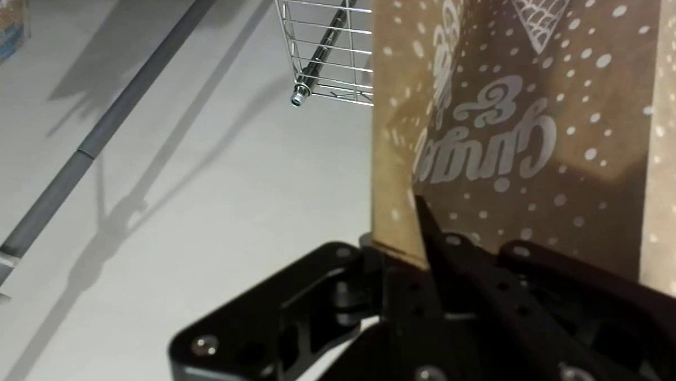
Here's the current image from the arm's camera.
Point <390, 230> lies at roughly 13.0 centimetres from the camera.
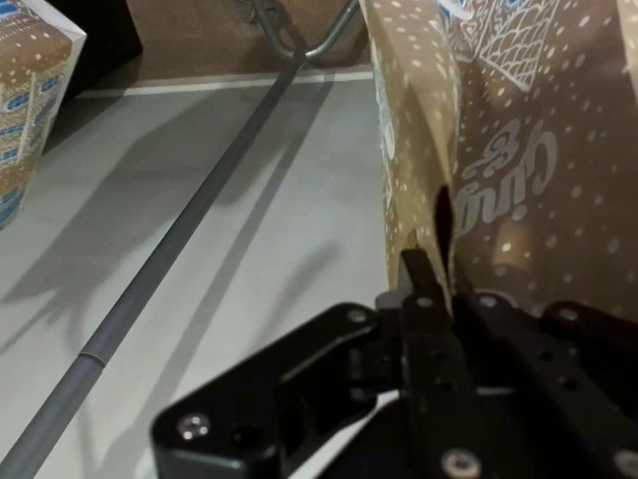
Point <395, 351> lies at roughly 12.1 centimetres from the camera.
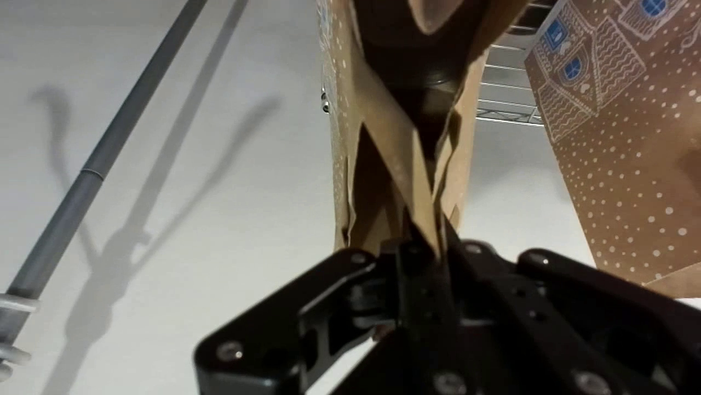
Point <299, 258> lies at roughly 62.0 centimetres from the camera.
